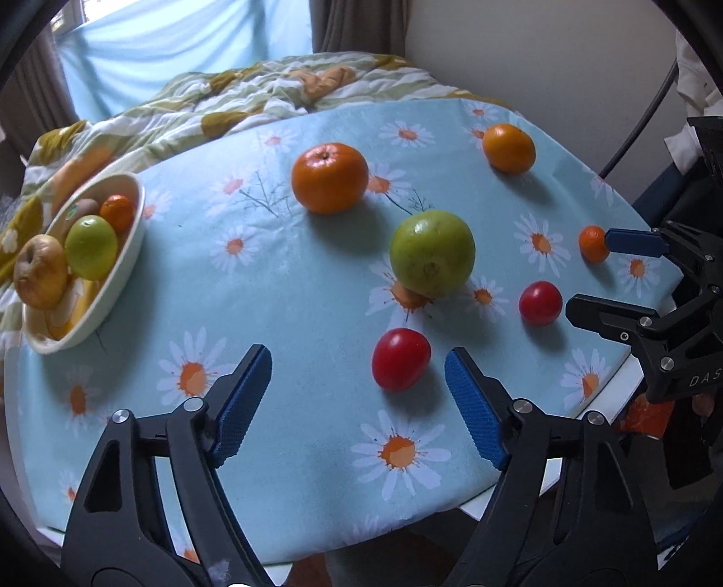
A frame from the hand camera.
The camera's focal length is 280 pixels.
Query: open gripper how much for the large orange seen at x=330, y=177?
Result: 5.7 centimeters
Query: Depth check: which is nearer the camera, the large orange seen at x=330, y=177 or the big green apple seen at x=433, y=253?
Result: The big green apple
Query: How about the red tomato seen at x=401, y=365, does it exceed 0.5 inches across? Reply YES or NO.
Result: YES
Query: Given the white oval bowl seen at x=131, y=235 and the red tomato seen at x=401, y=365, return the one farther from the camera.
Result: The white oval bowl
